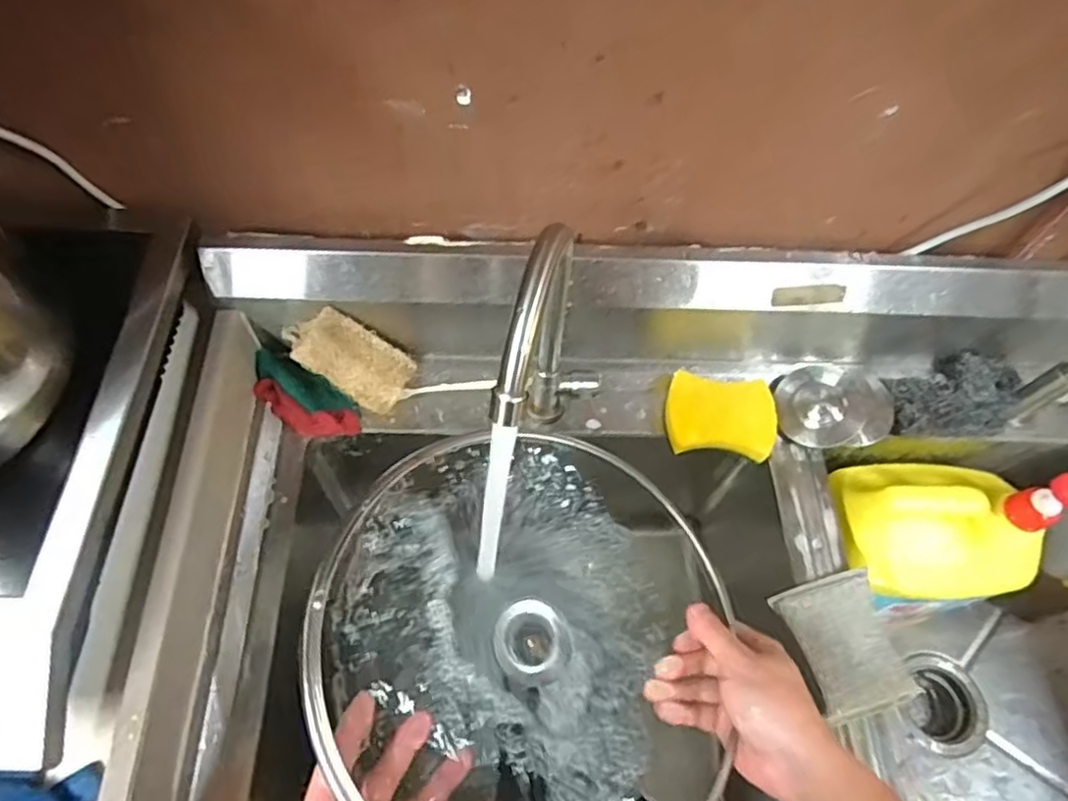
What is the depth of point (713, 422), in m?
0.651
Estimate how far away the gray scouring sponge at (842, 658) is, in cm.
56.6
